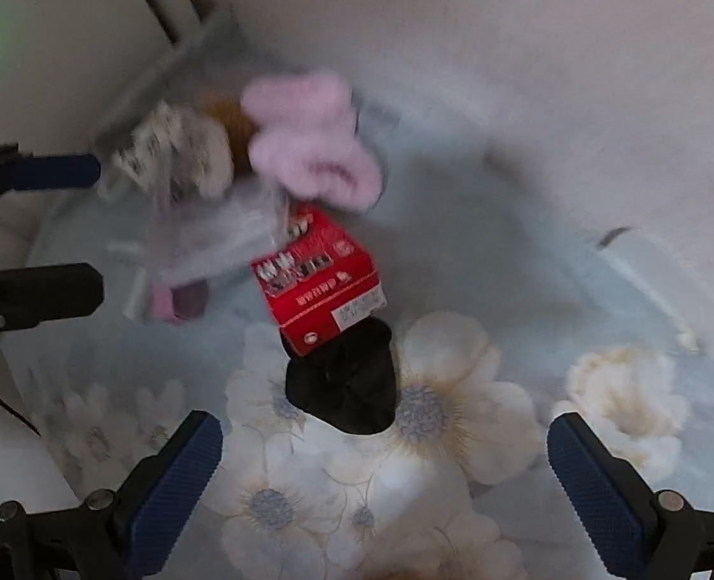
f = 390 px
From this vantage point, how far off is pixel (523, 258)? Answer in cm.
22.0 centimeters
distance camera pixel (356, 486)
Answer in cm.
20.5 centimeters
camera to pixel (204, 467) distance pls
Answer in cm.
9.3 centimeters
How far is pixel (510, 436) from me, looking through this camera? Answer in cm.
19.8 centimeters
